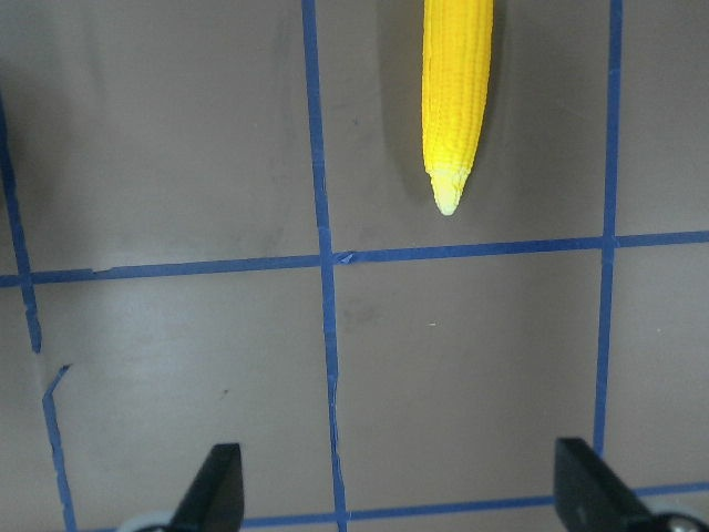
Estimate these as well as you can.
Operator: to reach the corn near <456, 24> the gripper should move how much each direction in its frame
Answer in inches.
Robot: 2.2 to the right; 8.1 up; 8.6 forward
